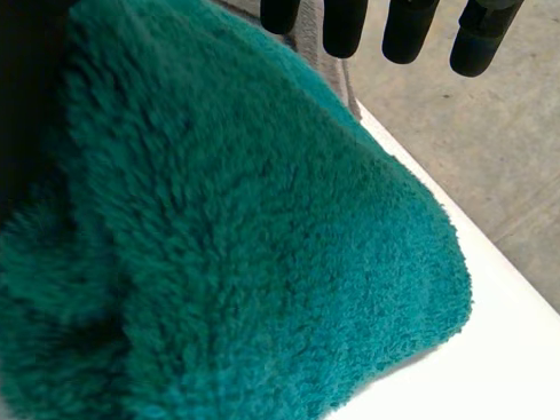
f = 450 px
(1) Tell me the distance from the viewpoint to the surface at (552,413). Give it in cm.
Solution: Approximately 27.3 centimeters.
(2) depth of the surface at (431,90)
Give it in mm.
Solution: Approximately 722 millimeters.
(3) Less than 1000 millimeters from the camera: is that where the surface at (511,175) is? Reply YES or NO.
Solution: YES.
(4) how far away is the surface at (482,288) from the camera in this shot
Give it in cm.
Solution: Approximately 38.1 centimeters.
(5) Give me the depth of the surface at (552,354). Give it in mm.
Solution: Approximately 382 millimeters.
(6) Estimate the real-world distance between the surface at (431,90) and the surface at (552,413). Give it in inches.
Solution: Approximately 21.7 inches.
